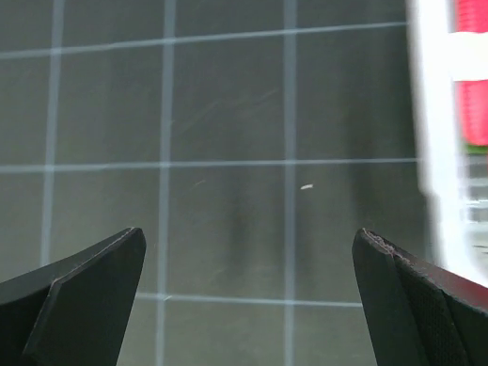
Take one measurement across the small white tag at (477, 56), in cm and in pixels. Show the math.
Real size ≈ 2.5 cm
Opposite edges: (476, 33), (480, 80)
Size in the image = sqrt((480 - 476)^2 + (80 - 33)^2) = 47 px
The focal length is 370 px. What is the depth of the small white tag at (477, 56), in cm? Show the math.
Distance from the camera = focal length * real size / size in the image = 370 * 2.5 / 47 = 19.7 cm
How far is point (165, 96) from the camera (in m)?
0.314
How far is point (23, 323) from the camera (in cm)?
7.2
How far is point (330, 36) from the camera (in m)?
0.295
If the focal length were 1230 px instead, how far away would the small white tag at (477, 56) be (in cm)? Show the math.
Distance from the camera = focal length * real size / size in the image = 1230 * 2.5 / 47 = 65.4 cm
